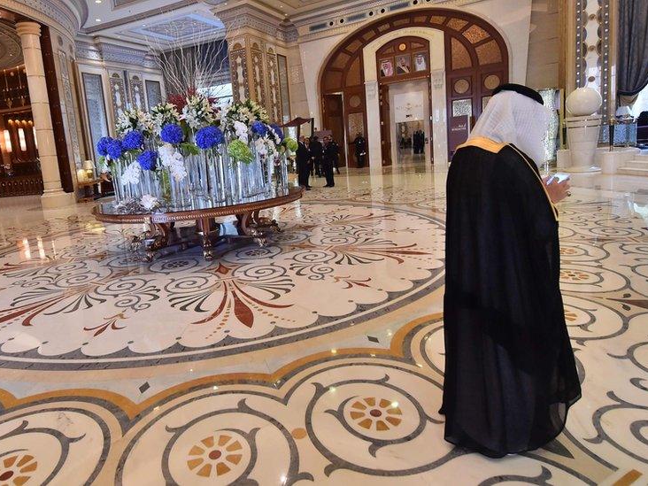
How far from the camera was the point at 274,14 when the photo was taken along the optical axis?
1252 cm

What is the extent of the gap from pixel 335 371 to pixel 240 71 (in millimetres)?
11316

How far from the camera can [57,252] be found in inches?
187

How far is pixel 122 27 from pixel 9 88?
5.30 metres

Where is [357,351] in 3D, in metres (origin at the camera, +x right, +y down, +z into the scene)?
(0.15, 0.50, 2.09)

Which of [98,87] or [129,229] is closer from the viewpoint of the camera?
[129,229]

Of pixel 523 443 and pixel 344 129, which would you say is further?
pixel 344 129

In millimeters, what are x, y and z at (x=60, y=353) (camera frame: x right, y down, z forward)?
(-1352, 568, 2260)

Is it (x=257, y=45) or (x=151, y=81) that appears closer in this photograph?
(x=257, y=45)

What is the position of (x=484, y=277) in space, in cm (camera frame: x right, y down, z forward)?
(45, 10, 132)

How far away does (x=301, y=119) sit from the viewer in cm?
1243

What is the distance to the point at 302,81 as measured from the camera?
13.7m

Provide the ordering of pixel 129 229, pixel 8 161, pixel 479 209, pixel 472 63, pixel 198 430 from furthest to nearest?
pixel 8 161
pixel 472 63
pixel 129 229
pixel 198 430
pixel 479 209

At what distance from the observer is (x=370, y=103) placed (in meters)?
13.3

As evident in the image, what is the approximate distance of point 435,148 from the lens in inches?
507

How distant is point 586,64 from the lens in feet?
28.5

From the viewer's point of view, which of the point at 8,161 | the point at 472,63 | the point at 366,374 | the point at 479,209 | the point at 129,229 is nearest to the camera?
the point at 479,209

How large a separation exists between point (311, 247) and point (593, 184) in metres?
5.28

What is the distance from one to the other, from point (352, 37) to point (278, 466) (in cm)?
1338

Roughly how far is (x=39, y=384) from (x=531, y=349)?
6.50 feet

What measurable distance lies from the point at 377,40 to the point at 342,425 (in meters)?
13.0

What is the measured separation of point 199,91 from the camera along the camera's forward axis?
4.12m

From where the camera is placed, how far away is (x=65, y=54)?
34.1ft
